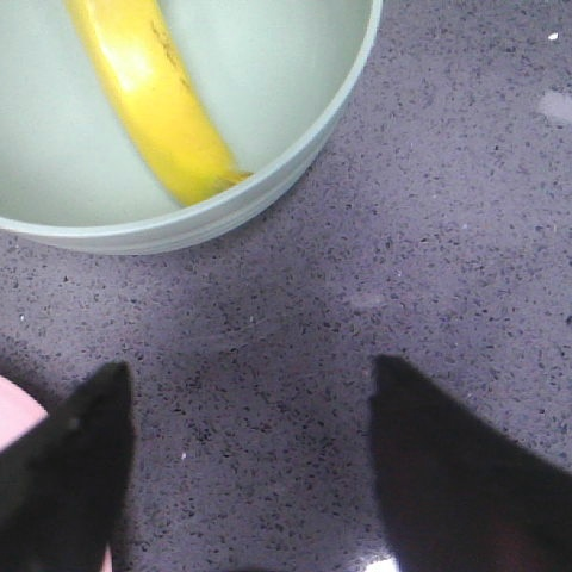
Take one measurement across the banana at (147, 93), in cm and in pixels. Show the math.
Physical size ≈ 3.5 cm
Opposite edges: (116, 110), (186, 72)
Apparent size = √((186 - 116)² + (110 - 72)²) = 80 px
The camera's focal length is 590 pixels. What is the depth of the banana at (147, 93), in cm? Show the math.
Depth = focal length × physical size / apparent size = 590 × 3.5 / 80 = 25.8 cm
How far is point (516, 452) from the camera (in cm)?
8.0
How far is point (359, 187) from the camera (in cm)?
28.2
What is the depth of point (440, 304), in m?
0.260
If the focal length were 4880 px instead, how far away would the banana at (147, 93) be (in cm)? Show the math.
Depth = focal length × physical size / apparent size = 4880 × 3.5 / 80 = 213.5 cm
